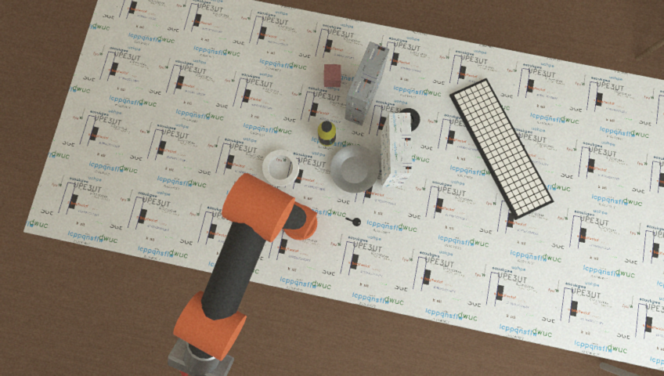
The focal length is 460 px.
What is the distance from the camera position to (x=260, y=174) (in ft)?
4.61

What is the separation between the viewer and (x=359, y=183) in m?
1.39

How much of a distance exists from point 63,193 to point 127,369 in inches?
37.11

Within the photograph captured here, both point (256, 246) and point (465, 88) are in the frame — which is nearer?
point (256, 246)

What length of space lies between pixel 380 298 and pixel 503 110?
68.8cm

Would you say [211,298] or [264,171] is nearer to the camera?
[211,298]

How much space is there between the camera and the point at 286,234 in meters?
1.37

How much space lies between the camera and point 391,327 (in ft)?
6.50

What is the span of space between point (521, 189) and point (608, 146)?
1.037 ft

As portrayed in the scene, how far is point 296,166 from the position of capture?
138.3 centimetres

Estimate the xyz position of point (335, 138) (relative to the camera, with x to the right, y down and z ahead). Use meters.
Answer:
(0.011, -0.152, 1.396)

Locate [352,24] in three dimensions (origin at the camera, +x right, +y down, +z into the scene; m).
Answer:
(0.067, -0.529, 1.485)

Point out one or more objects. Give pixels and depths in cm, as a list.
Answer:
- block (332, 75): 140.1 cm
- box (366, 83): 122.7 cm
- keyboard (501, 149): 139.9 cm

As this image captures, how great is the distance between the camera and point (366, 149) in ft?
4.58

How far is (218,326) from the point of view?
2.324 ft

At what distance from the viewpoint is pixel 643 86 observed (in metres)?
1.45

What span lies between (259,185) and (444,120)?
2.922 ft
